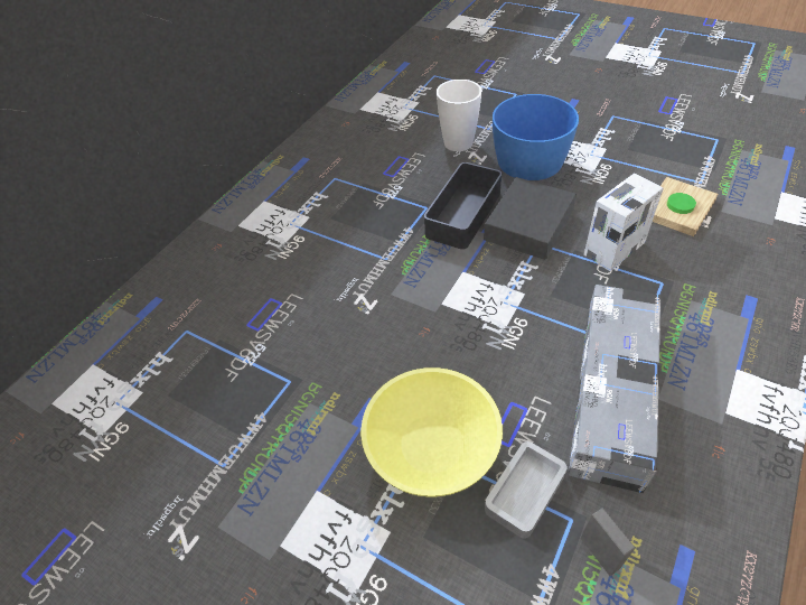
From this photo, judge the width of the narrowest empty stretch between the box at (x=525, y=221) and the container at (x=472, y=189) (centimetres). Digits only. 1.3
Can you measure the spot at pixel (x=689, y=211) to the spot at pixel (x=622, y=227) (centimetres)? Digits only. 14.7
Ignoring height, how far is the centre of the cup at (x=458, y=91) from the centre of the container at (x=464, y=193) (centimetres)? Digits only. 15.7
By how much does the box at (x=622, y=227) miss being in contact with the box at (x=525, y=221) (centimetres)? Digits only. 3.7
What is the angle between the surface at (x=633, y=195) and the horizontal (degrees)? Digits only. 0
